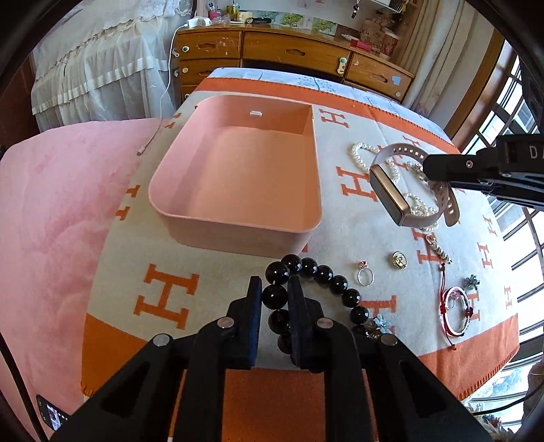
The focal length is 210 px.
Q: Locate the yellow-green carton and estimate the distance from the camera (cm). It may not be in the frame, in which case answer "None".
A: None
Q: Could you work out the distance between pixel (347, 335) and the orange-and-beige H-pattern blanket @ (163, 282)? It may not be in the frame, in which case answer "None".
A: 13.9 centimeters
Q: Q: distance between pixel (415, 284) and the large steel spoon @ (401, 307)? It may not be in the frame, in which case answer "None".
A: None
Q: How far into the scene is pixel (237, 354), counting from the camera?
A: 6.4 centimeters
